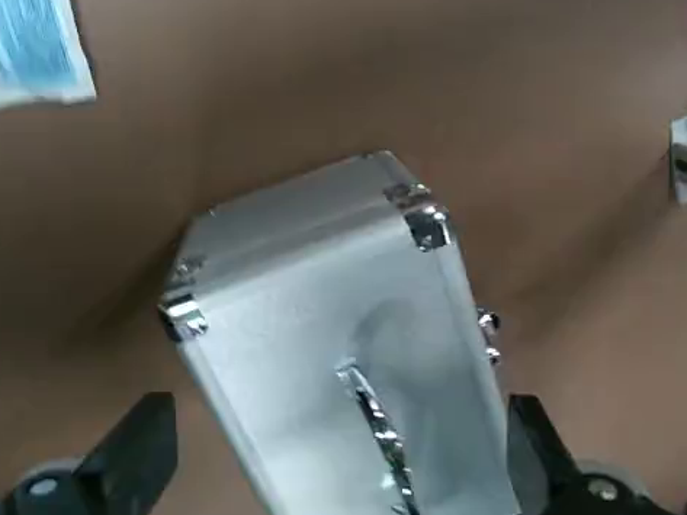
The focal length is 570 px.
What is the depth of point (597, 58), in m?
0.443
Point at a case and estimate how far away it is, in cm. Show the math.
Location: (343, 341)
Endpoints: (220, 422), (482, 329)
Apparent size = sqrt((482 - 220)**2 + (422 - 329)**2) = 278 px
Real size ~ 15.1 cm
Distance = focal length * real size / apparent size = 570 * 15.1 / 278 = 31.0 cm
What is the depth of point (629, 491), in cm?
9.4
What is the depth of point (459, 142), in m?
0.443
